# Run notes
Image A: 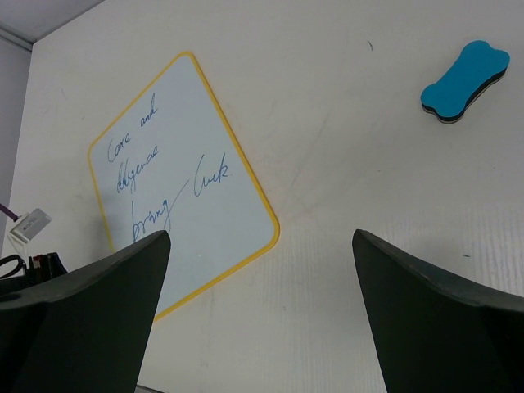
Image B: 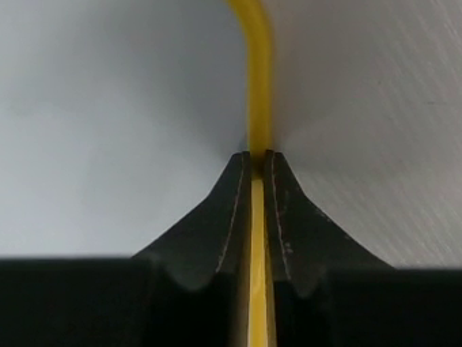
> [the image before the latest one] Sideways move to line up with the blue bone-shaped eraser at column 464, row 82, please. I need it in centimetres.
right by 19 cm
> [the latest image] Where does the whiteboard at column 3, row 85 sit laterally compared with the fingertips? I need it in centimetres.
left by 8 cm
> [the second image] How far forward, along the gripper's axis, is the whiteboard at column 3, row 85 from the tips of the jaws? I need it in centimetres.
~3 cm
